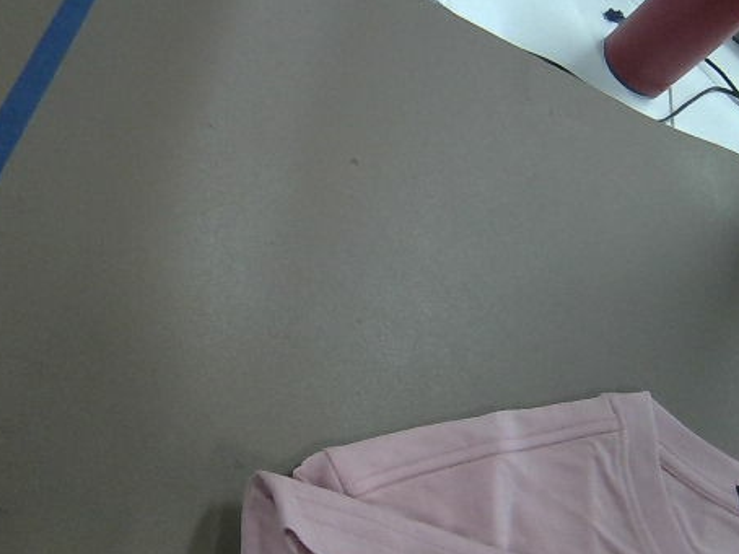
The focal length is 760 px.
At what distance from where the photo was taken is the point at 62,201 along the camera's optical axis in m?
0.243

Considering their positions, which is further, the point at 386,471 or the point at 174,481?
the point at 386,471

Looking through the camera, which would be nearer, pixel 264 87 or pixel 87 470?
pixel 87 470

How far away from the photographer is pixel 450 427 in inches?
10.75

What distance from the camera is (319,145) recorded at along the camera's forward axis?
0.305 meters

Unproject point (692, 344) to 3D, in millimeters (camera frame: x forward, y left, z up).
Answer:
(355, -146, -31)

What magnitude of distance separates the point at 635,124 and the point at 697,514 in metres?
0.203

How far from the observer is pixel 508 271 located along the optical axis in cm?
32.2

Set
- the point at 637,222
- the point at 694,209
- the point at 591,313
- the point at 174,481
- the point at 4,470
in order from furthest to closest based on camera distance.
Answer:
the point at 694,209, the point at 637,222, the point at 591,313, the point at 174,481, the point at 4,470

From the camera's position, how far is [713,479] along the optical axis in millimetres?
323

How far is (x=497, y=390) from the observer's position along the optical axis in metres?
0.292

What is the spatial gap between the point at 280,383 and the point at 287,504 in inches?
1.67

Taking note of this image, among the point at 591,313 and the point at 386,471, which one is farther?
the point at 591,313

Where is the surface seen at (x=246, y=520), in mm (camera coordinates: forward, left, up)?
(226, 37, -74)

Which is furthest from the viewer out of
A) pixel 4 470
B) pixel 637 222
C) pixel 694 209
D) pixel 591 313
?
pixel 694 209

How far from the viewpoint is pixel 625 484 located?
299mm

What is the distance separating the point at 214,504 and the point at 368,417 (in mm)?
63

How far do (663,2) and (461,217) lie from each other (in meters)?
0.362

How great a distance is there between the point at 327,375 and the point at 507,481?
7.6 cm

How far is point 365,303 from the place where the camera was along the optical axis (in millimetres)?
281

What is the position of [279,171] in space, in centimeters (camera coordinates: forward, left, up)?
(29.0, 3.5, 4.0)

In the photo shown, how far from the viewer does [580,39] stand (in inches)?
24.51

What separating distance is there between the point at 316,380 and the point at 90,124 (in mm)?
119
